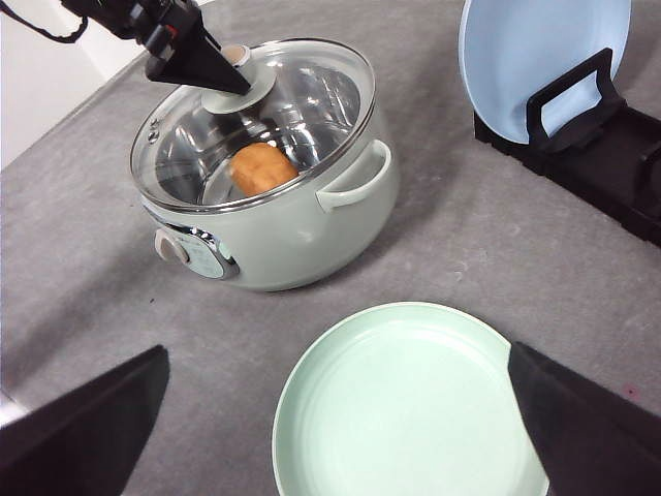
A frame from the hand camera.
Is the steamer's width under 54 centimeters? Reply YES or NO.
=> YES
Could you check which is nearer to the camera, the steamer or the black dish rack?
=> The steamer
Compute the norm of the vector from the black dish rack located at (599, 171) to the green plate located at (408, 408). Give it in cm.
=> 29.5 centimeters
